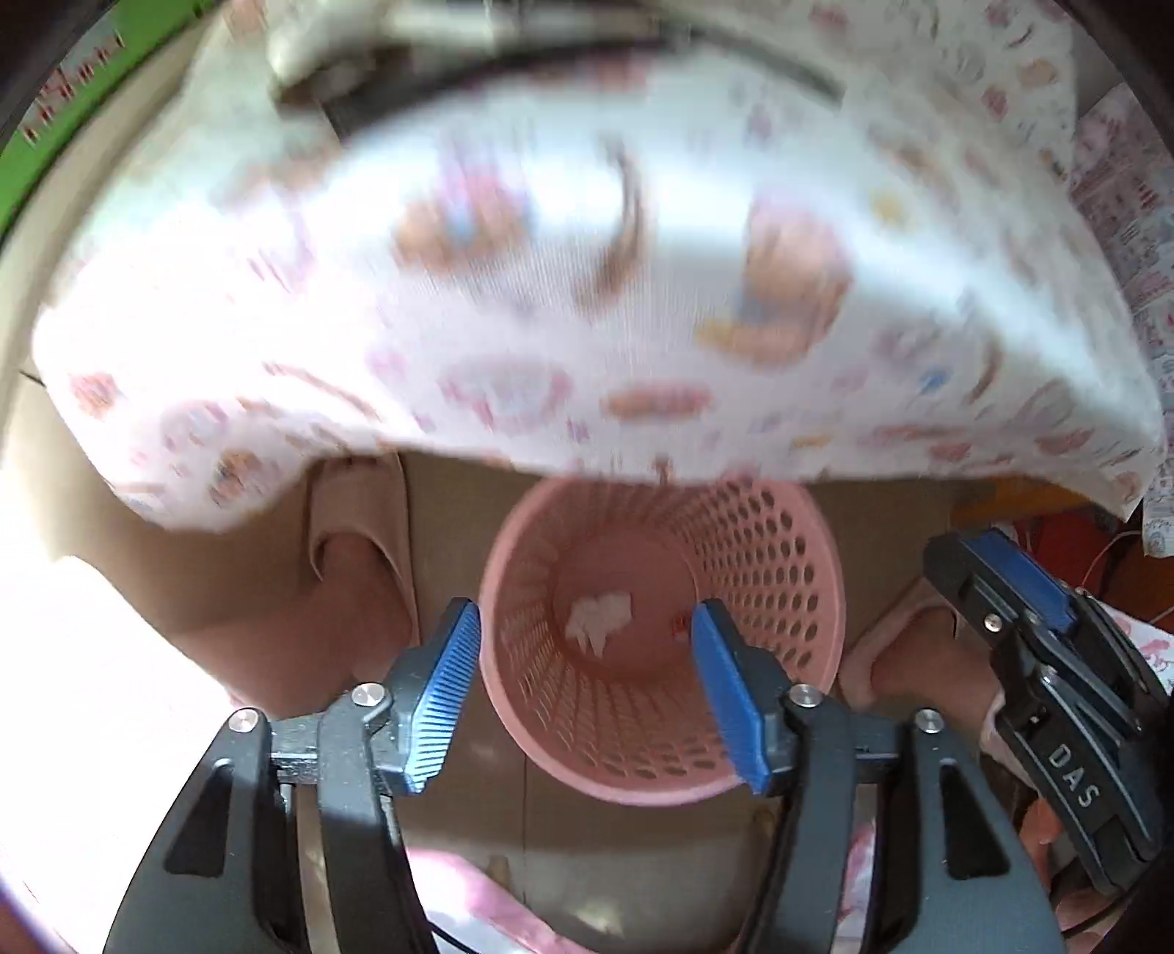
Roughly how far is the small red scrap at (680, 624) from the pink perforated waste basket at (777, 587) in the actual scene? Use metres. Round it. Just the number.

0.16

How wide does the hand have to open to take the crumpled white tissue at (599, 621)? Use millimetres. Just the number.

70

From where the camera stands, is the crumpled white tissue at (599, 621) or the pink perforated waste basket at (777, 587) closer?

pink perforated waste basket

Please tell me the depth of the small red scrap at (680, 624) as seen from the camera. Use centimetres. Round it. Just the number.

47

